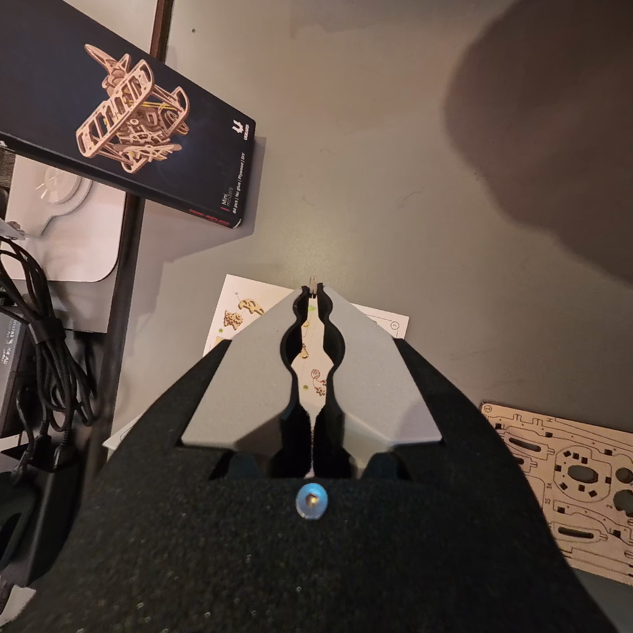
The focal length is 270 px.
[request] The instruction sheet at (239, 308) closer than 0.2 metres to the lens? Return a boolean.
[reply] False
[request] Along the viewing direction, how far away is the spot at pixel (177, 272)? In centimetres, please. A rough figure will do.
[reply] Somewhere near 26 centimetres.
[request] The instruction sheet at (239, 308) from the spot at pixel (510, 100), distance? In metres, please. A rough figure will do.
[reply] Around 0.27 metres, point to point.
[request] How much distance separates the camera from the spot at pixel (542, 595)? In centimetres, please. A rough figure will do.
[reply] It's roughly 4 centimetres from the lens.
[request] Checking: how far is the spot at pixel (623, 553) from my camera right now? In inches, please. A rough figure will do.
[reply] Its depth is about 6 inches.
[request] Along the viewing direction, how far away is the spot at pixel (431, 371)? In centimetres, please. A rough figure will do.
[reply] Roughly 8 centimetres.
